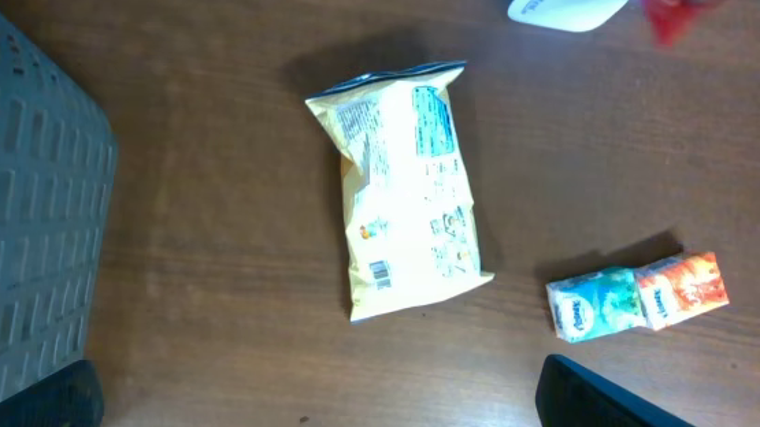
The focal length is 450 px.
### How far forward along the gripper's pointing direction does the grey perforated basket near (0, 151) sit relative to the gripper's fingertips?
13.7 cm

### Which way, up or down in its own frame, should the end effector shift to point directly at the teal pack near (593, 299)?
down

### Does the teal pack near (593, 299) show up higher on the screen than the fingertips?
yes

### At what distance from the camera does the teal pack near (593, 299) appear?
39.7 cm

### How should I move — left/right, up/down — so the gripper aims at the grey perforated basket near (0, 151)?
15.7 cm to the left, 1.1 cm up

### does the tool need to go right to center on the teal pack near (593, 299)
yes

